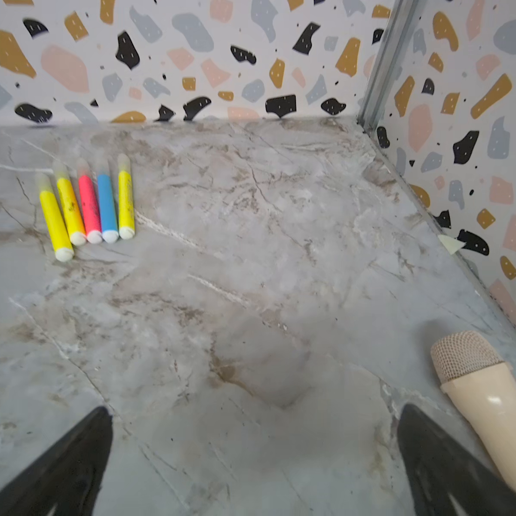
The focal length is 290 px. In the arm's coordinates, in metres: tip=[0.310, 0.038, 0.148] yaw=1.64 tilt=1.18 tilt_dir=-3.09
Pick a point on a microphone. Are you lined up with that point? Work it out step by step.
Microphone: at (478, 382)
Spot straight below the gripper: (243, 473)
Gap right in the image ≈ 0.164 m
Gap up in the image ≈ 0.045 m
Image right, in the arm's axes = (cos(yaw), sin(yaw)) = (cos(1.64), sin(1.64)) = (-0.069, 0.998)
Image up, in the arm's axes = (-sin(yaw), cos(yaw)) = (-0.998, -0.069)
Move = gap right * image right + gap up * image up = 0.164 * (-0.069, 0.998) + 0.045 * (-0.998, -0.069) = (-0.056, 0.161) m
Goal = tip + move = (0.310, 0.038) + (-0.056, 0.161) = (0.254, 0.199) m
Distance to move = sqrt((-0.056)^2 + 0.161^2) = 0.170 m
Lined up (within 0.02 m)? 0.170 >= 0.02, so no
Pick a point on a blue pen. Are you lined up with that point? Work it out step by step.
Blue pen: at (102, 167)
Spot straight below the gripper: (243, 473)
Gap right in the image ≈ -0.186 m
Gap up in the image ≈ 0.302 m
Image right, in the arm's axes = (cos(yaw), sin(yaw)) = (cos(1.64), sin(1.64)) = (-0.069, 0.998)
Image up, in the arm's axes = (-sin(yaw), cos(yaw)) = (-0.998, -0.069)
Move = gap right * image right + gap up * image up = -0.186 * (-0.069, 0.998) + 0.302 * (-0.998, -0.069) = (-0.289, -0.206) m
Goal = tip + move = (0.310, 0.038) + (-0.289, -0.206) = (0.021, -0.168) m
Distance to move = sqrt((-0.289)^2 + (-0.206)^2) = 0.355 m
Lined up (within 0.02 m)? 0.355 >= 0.02, so no
